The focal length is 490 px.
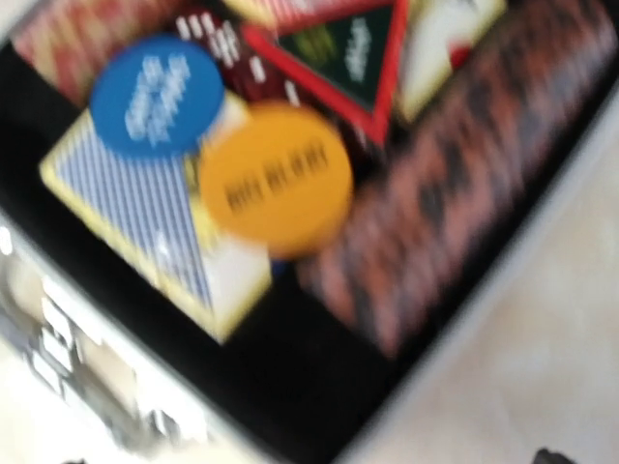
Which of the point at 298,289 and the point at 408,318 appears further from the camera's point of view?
the point at 298,289

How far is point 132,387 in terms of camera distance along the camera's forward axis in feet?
0.563

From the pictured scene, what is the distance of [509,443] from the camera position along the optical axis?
16.3 cm

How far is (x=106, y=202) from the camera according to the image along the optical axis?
0.160 meters

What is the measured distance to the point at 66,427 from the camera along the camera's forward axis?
17.1 centimetres

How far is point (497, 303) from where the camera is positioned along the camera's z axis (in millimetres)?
172

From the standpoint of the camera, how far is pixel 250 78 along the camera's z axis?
171 millimetres

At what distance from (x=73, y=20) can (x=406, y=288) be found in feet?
0.468

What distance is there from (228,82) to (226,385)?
0.338ft

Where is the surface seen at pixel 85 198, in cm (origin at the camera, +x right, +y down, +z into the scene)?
(-7.5, -1.2, 16.1)

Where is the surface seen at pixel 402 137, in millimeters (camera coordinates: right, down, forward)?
(32, -30, 156)

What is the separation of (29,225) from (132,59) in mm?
69

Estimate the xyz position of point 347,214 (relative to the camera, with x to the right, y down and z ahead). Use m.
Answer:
(0.013, -0.006, 0.148)

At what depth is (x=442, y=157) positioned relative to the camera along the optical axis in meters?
0.139

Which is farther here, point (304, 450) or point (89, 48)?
point (89, 48)

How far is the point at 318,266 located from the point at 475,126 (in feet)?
0.204

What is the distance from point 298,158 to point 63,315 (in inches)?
3.71

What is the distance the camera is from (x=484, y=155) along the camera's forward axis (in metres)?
0.138

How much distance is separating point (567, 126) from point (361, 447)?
0.394ft

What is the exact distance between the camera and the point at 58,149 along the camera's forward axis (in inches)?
6.58
